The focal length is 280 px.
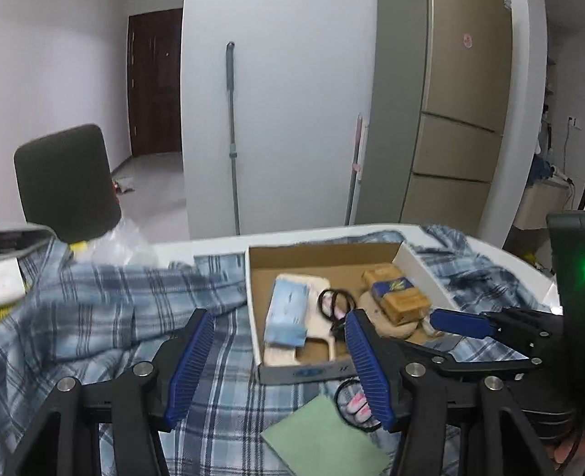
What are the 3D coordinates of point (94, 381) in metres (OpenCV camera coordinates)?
(-0.181, 0.132, 0.184)

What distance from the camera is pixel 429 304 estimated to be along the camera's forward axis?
0.296 meters

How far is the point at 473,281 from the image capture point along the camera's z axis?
37.7 cm

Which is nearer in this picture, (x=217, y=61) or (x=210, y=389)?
(x=210, y=389)

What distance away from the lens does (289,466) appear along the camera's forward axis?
0.545ft

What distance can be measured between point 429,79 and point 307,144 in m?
0.704

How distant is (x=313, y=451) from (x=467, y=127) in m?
1.217

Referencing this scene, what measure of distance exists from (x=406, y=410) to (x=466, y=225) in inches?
56.12

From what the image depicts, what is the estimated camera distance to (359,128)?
3.494 feet

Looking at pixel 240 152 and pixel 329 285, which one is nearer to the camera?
pixel 329 285

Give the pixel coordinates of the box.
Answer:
[253,299]

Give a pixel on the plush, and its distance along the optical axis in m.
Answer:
(358, 406), 0.216 m

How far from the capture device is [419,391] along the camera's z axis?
6.8cm

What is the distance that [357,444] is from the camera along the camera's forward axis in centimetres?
18.5

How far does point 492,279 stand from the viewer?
1.115ft

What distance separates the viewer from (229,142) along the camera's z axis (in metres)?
1.280

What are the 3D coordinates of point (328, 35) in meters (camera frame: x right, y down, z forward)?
(0.189, -0.982, 1.095)

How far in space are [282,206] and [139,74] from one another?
323.8 cm

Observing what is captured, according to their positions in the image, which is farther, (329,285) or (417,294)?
(329,285)
